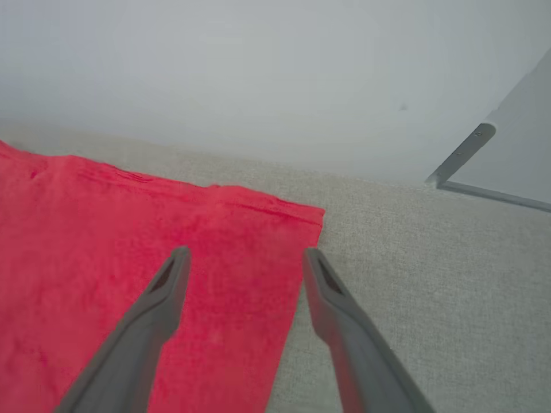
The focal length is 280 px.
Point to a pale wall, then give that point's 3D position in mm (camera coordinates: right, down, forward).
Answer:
(220, 69), at (-73, -182, 370)

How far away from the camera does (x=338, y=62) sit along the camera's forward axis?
340mm

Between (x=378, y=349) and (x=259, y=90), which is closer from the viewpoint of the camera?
(x=378, y=349)

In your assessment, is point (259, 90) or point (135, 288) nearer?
point (135, 288)

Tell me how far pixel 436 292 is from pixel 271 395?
0.150m

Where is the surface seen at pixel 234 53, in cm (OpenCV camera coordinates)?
(-5.1, -19.0, 34.7)

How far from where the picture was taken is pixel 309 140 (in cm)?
46.4

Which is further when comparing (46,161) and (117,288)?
(46,161)

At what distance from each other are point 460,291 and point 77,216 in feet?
1.081

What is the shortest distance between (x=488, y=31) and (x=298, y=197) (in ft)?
0.801

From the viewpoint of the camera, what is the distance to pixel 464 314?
0.768ft

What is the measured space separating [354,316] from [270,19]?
32.6 cm

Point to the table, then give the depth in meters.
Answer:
(449, 258), 0.257 meters

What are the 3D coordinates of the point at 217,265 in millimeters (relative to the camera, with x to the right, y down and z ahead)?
(-47, 48, 228)

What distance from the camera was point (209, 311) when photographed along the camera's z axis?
0.210 metres

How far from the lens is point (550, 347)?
0.759ft

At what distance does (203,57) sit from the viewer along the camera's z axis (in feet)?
1.167

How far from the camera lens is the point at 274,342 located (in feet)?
0.675

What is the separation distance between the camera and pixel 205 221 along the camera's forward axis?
24.8cm
